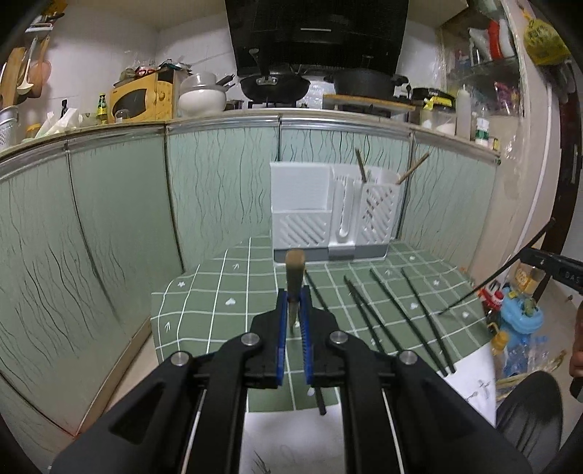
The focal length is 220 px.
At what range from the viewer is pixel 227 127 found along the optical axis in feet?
2.21

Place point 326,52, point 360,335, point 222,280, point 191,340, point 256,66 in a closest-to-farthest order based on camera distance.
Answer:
point 191,340 → point 360,335 → point 222,280 → point 326,52 → point 256,66

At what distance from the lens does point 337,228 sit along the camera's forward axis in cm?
40.3

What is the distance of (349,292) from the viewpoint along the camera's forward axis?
35.4cm

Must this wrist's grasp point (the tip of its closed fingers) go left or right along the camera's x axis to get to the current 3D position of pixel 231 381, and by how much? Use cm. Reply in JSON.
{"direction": "left", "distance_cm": 1.7}

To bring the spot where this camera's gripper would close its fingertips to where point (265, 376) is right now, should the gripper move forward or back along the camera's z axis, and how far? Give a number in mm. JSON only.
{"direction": "back", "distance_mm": 71}

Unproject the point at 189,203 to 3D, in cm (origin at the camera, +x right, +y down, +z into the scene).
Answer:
(-40.3, -15.0, 81.4)

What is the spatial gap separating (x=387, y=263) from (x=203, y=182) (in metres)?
0.68

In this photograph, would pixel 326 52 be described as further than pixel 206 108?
Yes

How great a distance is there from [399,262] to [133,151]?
83.1cm

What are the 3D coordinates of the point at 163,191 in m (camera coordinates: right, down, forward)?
(-0.504, -0.196, 0.767)

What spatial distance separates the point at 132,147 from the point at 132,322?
59.2 cm

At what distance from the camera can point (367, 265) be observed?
1.404 ft

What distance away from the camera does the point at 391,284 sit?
0.38 metres

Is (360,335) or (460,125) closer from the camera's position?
(360,335)

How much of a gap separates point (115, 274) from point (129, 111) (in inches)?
33.07

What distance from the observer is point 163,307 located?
30.3cm

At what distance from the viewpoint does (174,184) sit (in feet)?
2.57

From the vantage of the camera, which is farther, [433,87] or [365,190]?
[433,87]

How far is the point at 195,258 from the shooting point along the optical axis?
93.3cm

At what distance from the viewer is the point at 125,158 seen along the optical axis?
0.52 metres

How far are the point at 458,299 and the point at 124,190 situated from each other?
2.980ft

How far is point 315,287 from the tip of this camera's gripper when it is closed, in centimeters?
23.9

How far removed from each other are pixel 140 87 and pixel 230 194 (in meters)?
0.80

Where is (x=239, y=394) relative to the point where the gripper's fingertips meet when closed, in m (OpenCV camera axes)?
(-0.014, 0.007, -0.081)

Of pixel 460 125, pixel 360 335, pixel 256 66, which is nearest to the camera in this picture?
pixel 360 335

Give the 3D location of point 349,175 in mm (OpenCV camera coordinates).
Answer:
(120, -135, 434)
